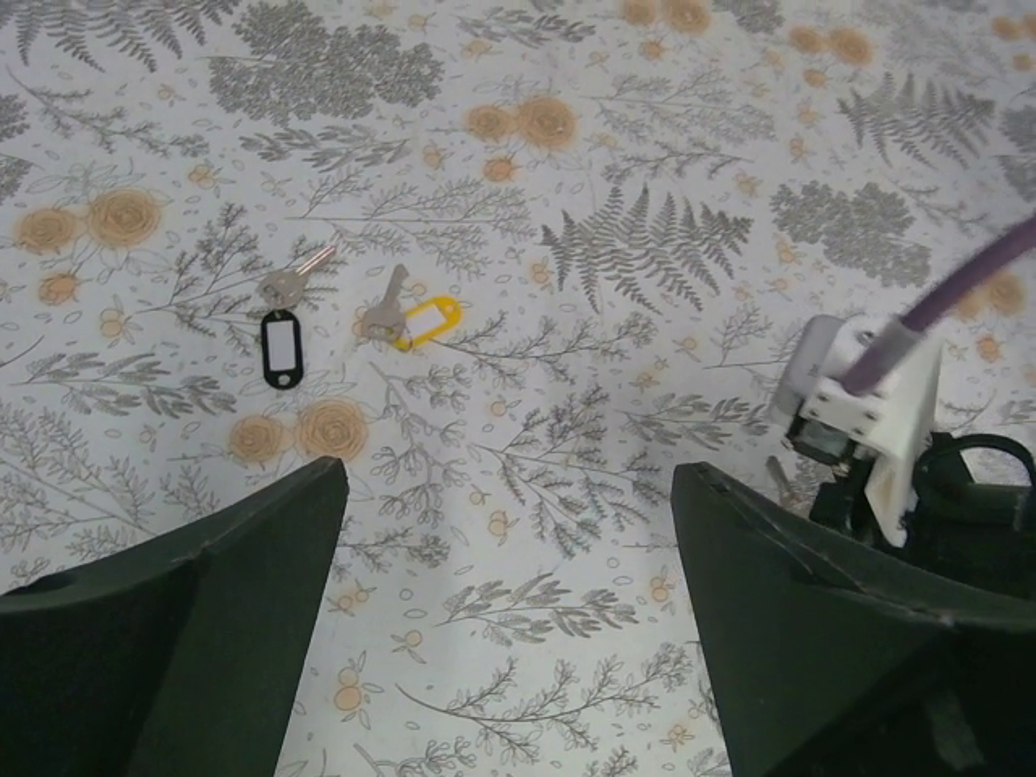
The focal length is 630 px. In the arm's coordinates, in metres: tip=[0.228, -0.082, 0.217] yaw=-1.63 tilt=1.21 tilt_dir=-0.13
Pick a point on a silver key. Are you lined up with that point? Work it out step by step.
Silver key: pixel (282, 287)
Where the gripper would land, going straight down: (443, 554)
Offset right in the image ≈ -0.101 m
Offset up in the image ≈ 0.151 m
Image right, in the arm's axes = (cos(yaw), sin(yaw)) = (cos(-1.63), sin(-1.63)) = (-0.059, -0.998)
Image up, in the arm's axes = (-sin(yaw), cos(yaw)) = (0.998, -0.059)
Move = offset right × image right + offset up × image up = -0.101 × (-0.059, -0.998) + 0.151 × (0.998, -0.059) = (0.157, 0.092) m
New position = tip + move = (0.228, -0.082) + (0.157, 0.092) = (0.385, 0.010) m
Distance to move = √(0.157² + 0.092²) = 0.182 m
Lined up (within 0.02 m)? 0.182 ≥ 0.02, so no
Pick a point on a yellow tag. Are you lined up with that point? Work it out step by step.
Yellow tag: pixel (433, 316)
Where the gripper would land, going straight down: (443, 554)
Offset right in the image ≈ -0.012 m
Offset up in the image ≈ 0.140 m
Image right, in the arm's axes = (cos(yaw), sin(yaw)) = (cos(-1.63), sin(-1.63)) = (-0.059, -0.998)
Image up, in the arm's axes = (-sin(yaw), cos(yaw)) = (0.998, -0.059)
Move = offset right × image right + offset up × image up = -0.012 × (-0.059, -0.998) + 0.140 × (0.998, -0.059) = (0.140, 0.004) m
New position = tip + move = (0.228, -0.082) + (0.140, 0.004) = (0.368, -0.078) m
Distance to move = √(0.140² + 0.004²) = 0.140 m
Lined up (within 0.02 m)? 0.140 ≥ 0.02, so no
